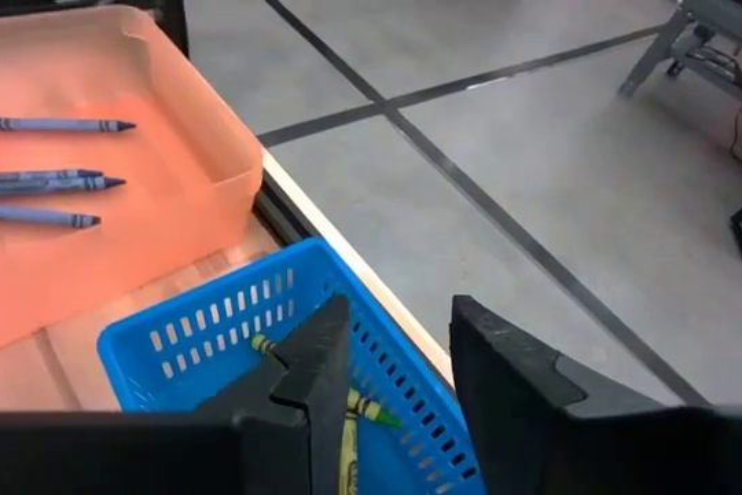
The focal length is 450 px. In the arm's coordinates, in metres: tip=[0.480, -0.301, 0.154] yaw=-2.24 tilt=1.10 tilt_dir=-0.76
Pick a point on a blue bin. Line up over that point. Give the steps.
Blue bin: at (175, 351)
Where the gripper would land: (331, 480)
Offset right in the picture ≈ -0.082 m
Offset up in the picture ≈ 0.044 m
Picture right, in the arm's axes = (cos(yaw), sin(yaw)) = (cos(-2.24), sin(-2.24)) = (-0.620, -0.784)
Picture up, in the arm's axes = (-sin(yaw), cos(yaw)) = (0.784, -0.620)
Move = offset right * picture right + offset up * picture up = -0.082 * (-0.620, -0.784) + 0.044 * (0.784, -0.620) = (0.085, 0.037) m
Goal = tip + move = (0.480, -0.301) + (0.085, 0.037) = (0.565, -0.264) m
Length of the move = sqrt(0.085^2 + 0.037^2) = 0.093 m
Already lined up (within 0.02 m)? 0.093 >= 0.02, so no
